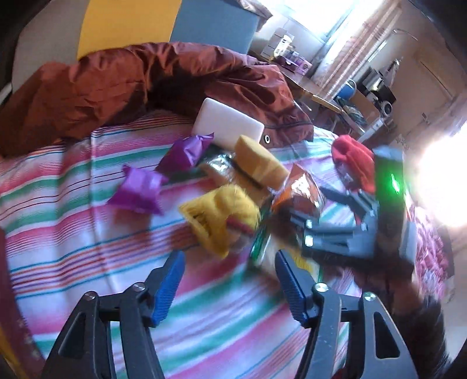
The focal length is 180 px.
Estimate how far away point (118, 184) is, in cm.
16.8
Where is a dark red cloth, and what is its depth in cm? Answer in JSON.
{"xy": [347, 152], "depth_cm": 38.0}
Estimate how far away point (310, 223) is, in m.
0.167
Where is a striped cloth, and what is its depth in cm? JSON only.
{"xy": [116, 252], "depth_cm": 13.7}
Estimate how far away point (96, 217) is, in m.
0.142
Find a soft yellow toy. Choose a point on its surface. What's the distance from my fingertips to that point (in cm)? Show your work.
Where the fingertips would meet: at (229, 250), depth ≈ 13.1 cm
Soft yellow toy: at (208, 212), depth ≈ 16.1 cm
Ahead = object depth - fingertip depth = 16.1 - 13.1 = 3.0 cm
Right of the fingertips ≈ -1.9 cm
Down from the fingertips ≈ -2.7 cm
Distance = √(ahead² + right² + down²) = √(3.0² + (-1.9)² + (-2.7)²) = 4.5 cm
